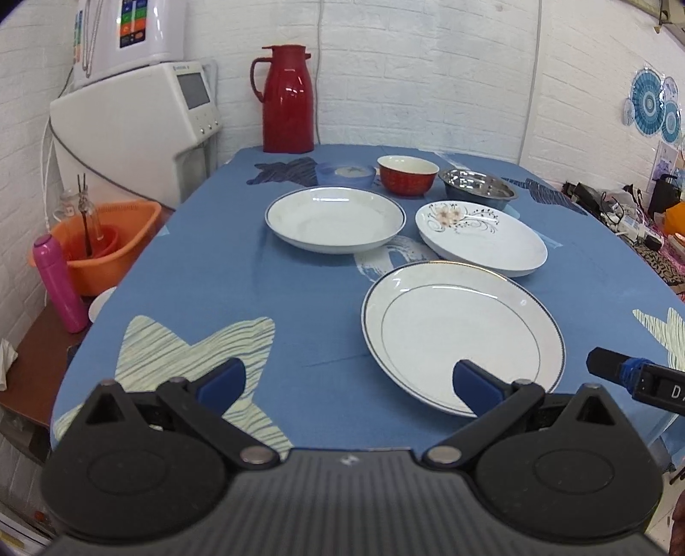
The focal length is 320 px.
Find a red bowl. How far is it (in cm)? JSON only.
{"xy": [407, 174], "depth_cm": 47.9}
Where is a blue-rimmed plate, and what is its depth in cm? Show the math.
Position in the image: (334, 218)
Opposite edges: (265, 220), (405, 220)
Size in the image = 405 - 265 = 140 px
Physical size: about 17.2 cm
Distance = focal length * physical size / size in the image = 320 * 17.2 / 140 = 39.3 cm
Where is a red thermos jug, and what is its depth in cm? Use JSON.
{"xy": [287, 98], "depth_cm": 67.8}
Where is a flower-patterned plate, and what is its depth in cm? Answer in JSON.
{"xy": [480, 237], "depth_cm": 42.0}
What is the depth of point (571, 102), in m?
0.78
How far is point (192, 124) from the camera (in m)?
0.58
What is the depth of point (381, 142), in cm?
87.2
